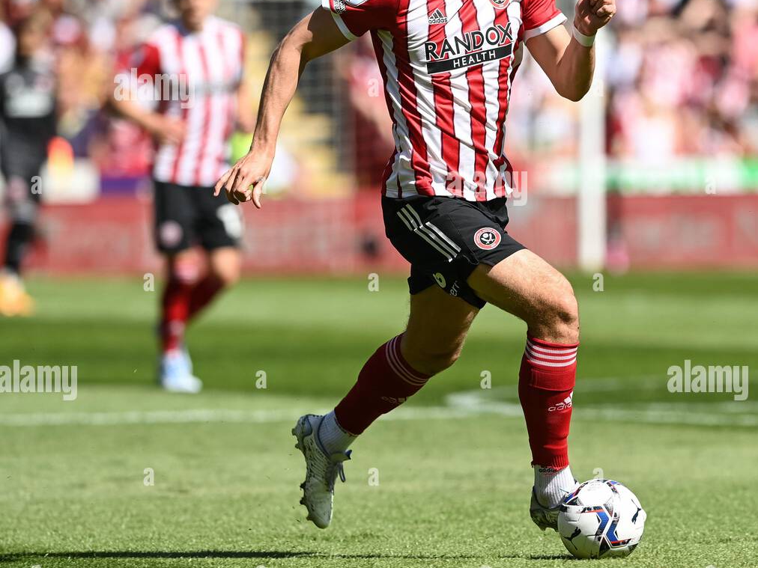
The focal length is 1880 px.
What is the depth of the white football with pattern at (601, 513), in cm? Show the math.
Endpoints: (557, 518), (646, 518)
Real size ≈ 27.9 cm
Size in the image = 646 - 557 = 89 px
Distance = focal length * real size / size in the image = 1880 * 27.9 / 89 = 589.3 cm
